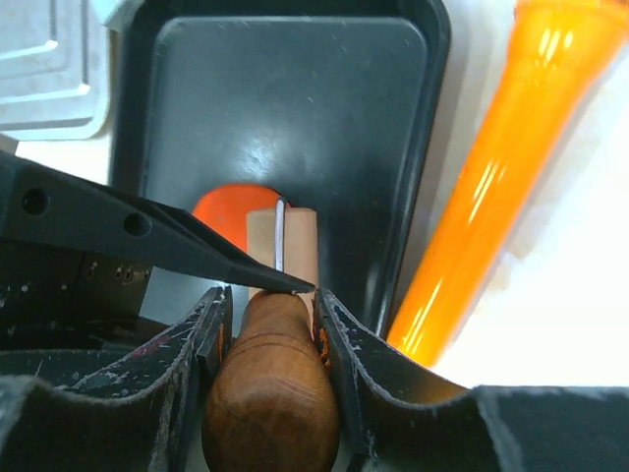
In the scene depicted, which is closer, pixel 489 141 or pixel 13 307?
pixel 13 307

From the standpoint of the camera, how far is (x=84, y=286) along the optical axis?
0.154m

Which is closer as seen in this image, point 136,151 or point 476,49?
point 476,49

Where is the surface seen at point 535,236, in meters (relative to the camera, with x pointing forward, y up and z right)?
(0.236, 0.000, 0.118)

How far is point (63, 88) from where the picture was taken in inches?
15.00

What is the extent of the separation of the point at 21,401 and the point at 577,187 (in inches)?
9.99

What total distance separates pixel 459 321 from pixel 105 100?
329 millimetres

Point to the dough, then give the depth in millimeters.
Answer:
[221,210], 307 millimeters

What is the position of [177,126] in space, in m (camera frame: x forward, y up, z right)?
(0.329, 0.087, -0.109)

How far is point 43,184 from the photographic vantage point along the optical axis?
112mm

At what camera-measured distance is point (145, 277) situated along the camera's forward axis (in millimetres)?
187

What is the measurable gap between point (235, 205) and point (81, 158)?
0.185m

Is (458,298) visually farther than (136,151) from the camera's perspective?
No

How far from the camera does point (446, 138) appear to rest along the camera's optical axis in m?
0.250

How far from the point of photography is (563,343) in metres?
0.235

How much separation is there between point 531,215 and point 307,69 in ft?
0.534

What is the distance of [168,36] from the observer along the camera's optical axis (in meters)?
0.326

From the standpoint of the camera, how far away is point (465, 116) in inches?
9.64
